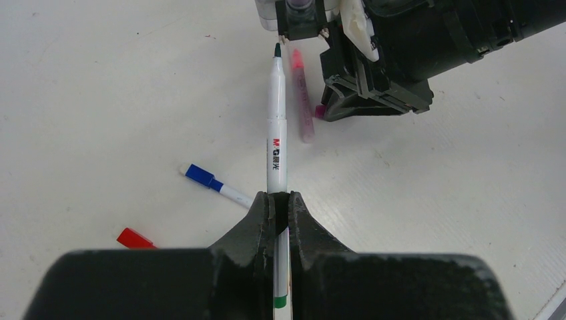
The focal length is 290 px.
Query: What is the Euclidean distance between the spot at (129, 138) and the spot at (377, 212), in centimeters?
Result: 24.1
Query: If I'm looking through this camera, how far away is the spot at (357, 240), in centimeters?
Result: 26.2
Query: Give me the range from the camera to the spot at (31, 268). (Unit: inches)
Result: 9.0
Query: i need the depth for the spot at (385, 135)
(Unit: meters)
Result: 0.298
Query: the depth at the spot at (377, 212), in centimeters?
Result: 27.3
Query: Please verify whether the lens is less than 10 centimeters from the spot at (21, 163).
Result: no
